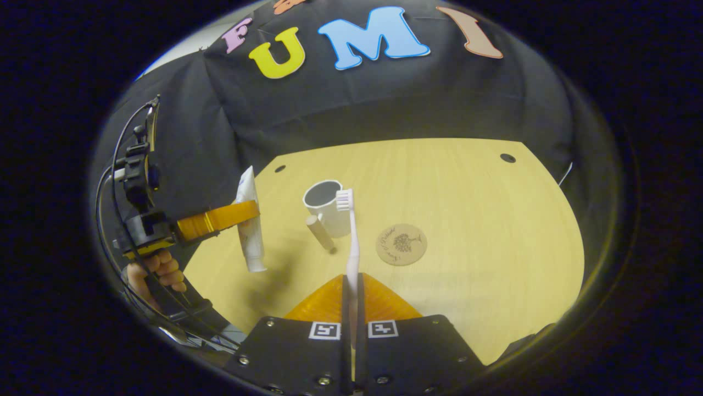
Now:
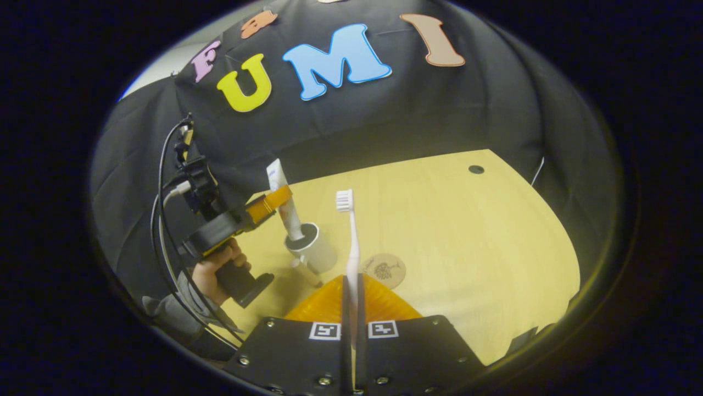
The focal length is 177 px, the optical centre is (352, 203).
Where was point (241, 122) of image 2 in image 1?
[272, 88]
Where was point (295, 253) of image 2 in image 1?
[312, 210]
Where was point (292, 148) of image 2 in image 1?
[322, 114]
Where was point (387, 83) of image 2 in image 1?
[425, 62]
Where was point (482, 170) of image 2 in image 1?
[513, 160]
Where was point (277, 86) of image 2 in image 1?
[311, 56]
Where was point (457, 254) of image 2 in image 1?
[480, 237]
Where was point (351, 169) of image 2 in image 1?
[380, 141]
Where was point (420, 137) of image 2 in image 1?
[455, 117]
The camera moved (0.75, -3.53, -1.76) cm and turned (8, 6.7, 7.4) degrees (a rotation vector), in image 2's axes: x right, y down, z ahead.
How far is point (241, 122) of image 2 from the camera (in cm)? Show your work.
Match in image 1: (272, 88)
Lens distortion: too large to triangulate
Estimated depth ≈ 62.7 cm
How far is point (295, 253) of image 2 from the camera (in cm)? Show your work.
Match in image 1: (312, 210)
Lens distortion: too large to triangulate
Estimated depth ≈ 29.1 cm
